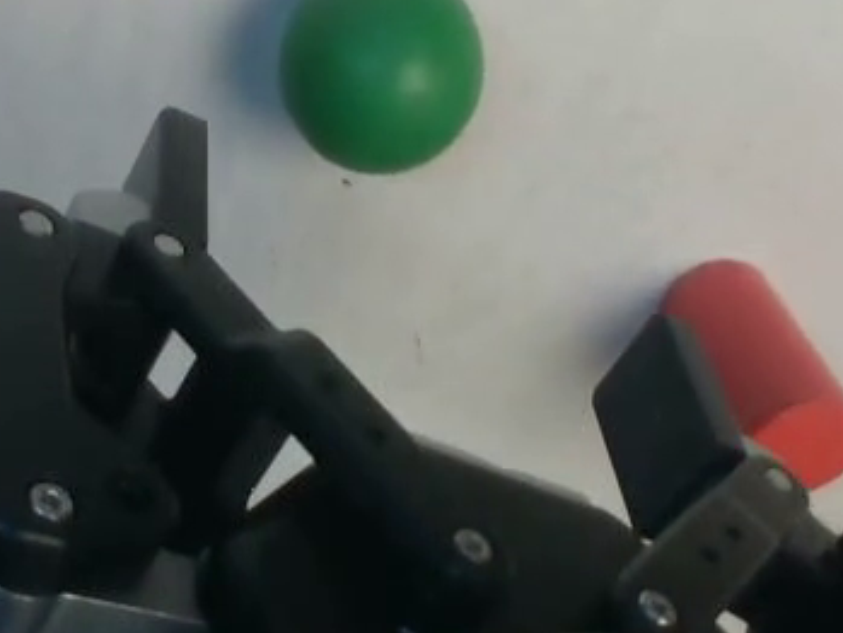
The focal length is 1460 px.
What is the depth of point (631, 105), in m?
0.35
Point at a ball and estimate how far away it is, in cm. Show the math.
Pixel: (380, 61)
Edge pixels: (281, 65), (484, 65)
Span in pixels = 484 - 281 = 203 px
True span ~ 4.2 cm
Depth = focal length * true span / span in pixels = 1460 * 4.2 / 203 = 30.2 cm
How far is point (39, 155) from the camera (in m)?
0.35
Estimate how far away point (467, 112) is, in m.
0.31
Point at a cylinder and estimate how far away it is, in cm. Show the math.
Pixel: (771, 361)
Edge pixels: (694, 268), (839, 477)
Span in pixels = sqrt((839 - 694)**2 + (477 - 268)**2) = 254 px
True span ~ 6.7 cm
Depth = focal length * true span / span in pixels = 1460 * 6.7 / 254 = 38.5 cm
